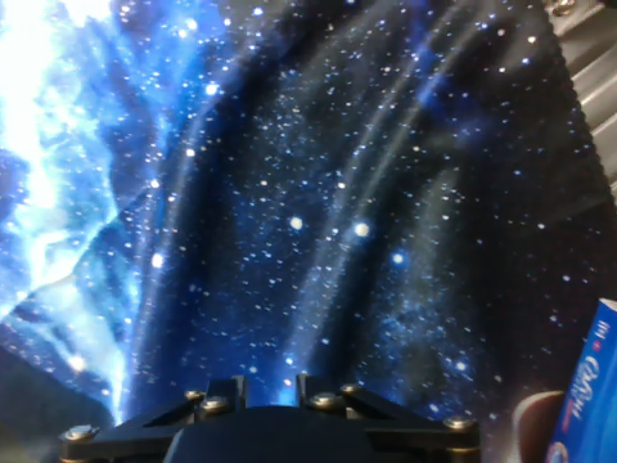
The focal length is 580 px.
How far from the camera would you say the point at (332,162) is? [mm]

401 millimetres

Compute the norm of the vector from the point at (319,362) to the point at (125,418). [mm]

136 millimetres

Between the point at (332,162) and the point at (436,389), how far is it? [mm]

170 millimetres

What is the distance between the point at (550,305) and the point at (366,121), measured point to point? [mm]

181 millimetres

